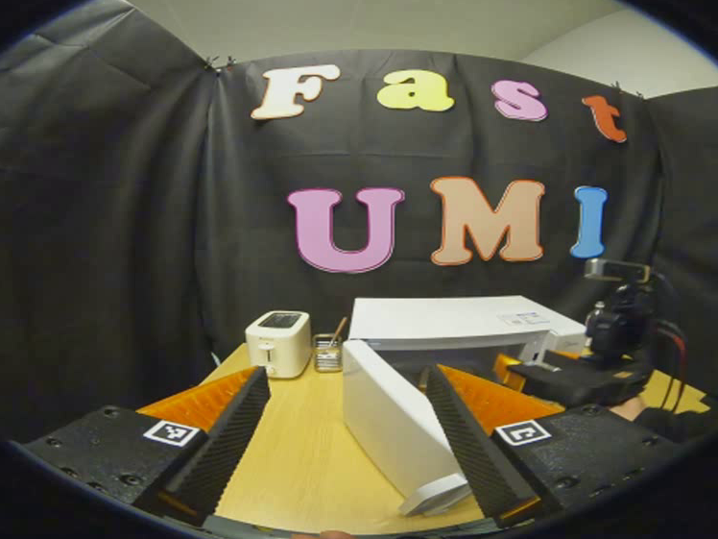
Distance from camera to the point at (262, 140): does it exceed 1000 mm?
No.

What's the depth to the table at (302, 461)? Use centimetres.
Roughly 40.2 cm.

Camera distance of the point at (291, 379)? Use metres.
Roughly 0.680 m.

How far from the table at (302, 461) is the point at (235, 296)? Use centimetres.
Roughly 56.9 cm.

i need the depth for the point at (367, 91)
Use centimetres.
Roughly 72.1 cm.

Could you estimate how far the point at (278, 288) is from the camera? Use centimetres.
Roughly 82.9 cm.

